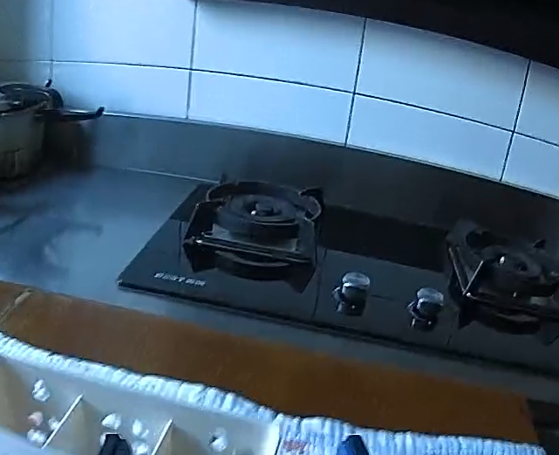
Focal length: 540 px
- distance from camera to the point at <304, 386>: 55cm
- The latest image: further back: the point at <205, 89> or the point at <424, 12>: the point at <205, 89>
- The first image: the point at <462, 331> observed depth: 72cm
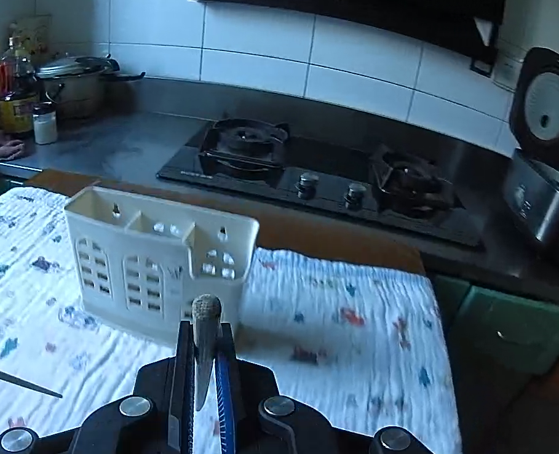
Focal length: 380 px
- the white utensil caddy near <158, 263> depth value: 34cm
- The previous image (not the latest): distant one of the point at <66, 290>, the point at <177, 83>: the point at <177, 83>
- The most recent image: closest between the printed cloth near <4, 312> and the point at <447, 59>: the printed cloth near <4, 312>
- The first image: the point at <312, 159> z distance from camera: 107cm
